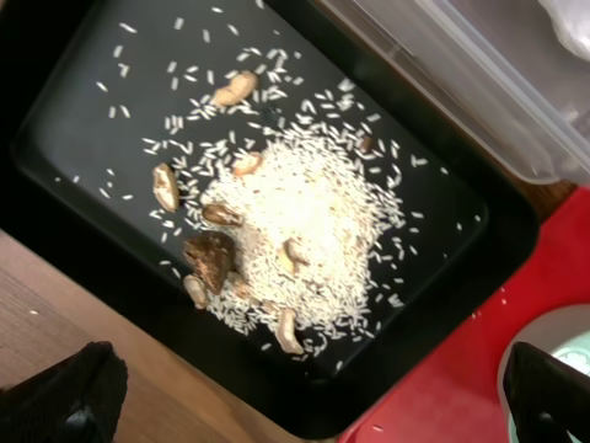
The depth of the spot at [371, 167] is nine inches.
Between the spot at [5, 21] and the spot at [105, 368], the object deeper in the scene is the spot at [5, 21].
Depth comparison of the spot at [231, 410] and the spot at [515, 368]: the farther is the spot at [231, 410].
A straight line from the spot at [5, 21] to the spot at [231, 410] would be ten inches long.
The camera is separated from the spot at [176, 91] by nine inches.
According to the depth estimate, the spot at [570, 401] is three inches from the camera.
